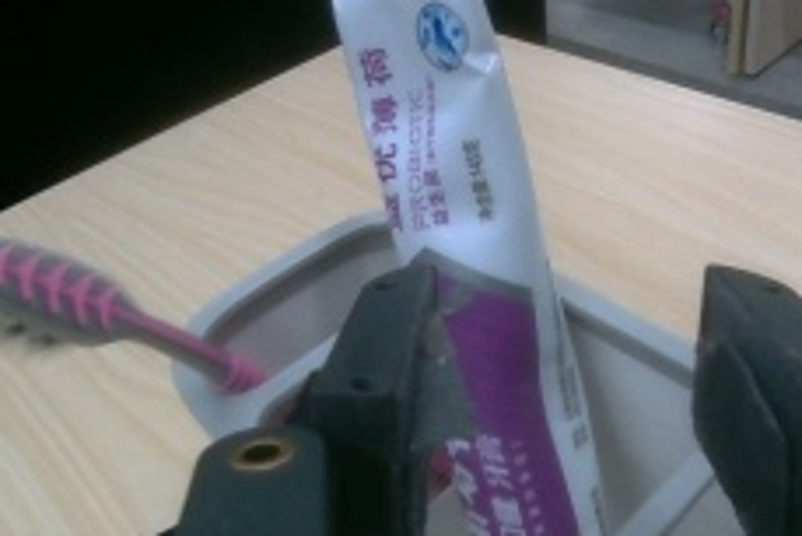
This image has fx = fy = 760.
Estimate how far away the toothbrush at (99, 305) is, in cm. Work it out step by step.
Real span ≈ 1.1 cm
Opposite edges: (87, 344), (108, 280)
Span in pixels = √((108 - 87)² + (344 - 280)²) = 67 px
Depth = focal length × real span / span in pixels = 760 × 1.1 / 67 = 12.5 cm
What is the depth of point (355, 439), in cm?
7.2
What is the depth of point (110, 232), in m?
0.413
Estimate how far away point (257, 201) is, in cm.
42.0
